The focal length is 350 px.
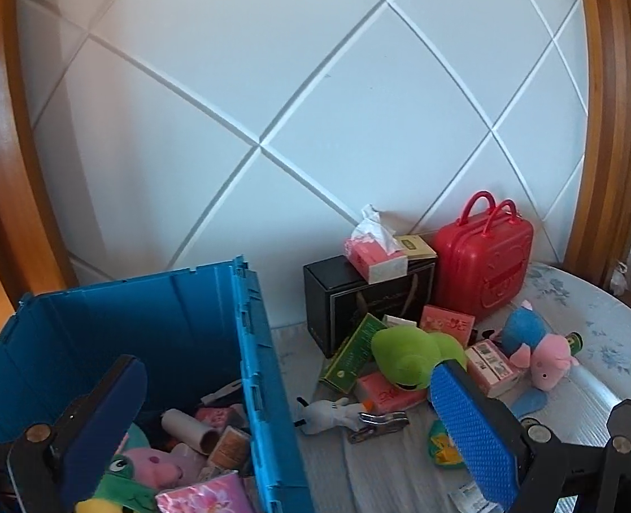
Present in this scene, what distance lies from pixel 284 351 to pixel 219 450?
34.9cm

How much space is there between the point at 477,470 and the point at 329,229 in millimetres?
715

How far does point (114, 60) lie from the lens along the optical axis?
49.0 centimetres

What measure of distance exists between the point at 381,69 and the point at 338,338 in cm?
57.9

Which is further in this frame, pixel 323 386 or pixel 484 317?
pixel 484 317

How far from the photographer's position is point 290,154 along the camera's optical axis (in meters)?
0.680

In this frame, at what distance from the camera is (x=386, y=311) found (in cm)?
74.5

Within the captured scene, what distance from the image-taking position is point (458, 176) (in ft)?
2.697

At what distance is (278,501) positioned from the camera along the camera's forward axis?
0.201 meters

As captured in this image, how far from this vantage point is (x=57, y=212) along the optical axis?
1.881 ft

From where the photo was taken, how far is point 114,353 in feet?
1.751

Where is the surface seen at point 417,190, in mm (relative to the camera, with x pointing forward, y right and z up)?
(804, 248, 159)

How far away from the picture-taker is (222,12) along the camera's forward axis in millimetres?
514

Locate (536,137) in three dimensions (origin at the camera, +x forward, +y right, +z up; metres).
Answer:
(0.845, 0.670, 0.353)

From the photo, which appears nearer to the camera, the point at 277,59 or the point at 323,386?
the point at 277,59

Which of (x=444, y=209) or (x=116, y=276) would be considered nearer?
(x=116, y=276)

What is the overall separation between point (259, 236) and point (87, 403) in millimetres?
672

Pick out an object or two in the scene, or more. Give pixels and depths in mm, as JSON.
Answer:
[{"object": "blue crate", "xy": [255, 330], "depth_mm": 391}]
